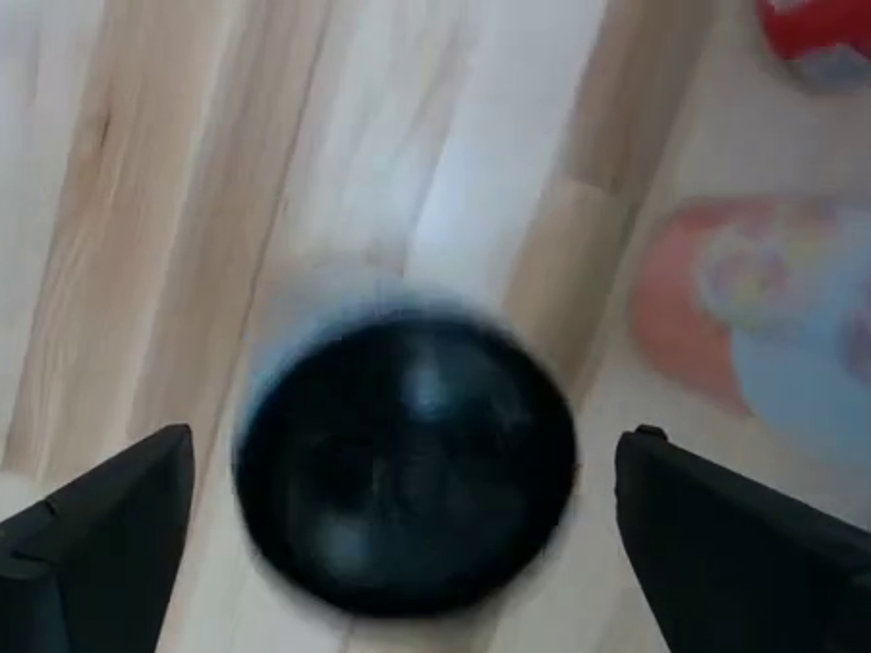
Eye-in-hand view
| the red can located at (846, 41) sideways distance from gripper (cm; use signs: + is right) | 13 |
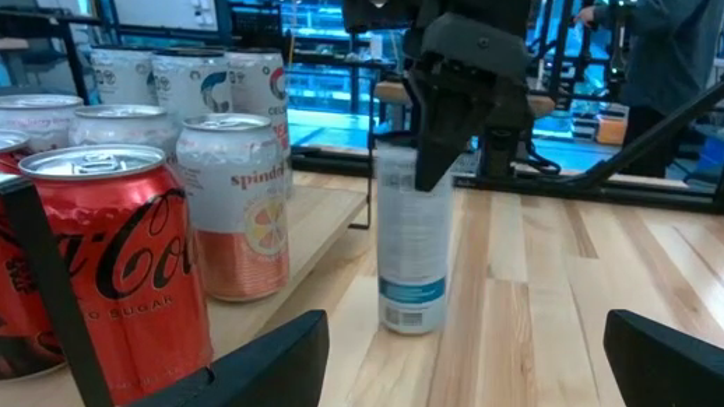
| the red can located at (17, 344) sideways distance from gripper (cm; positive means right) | -22 |
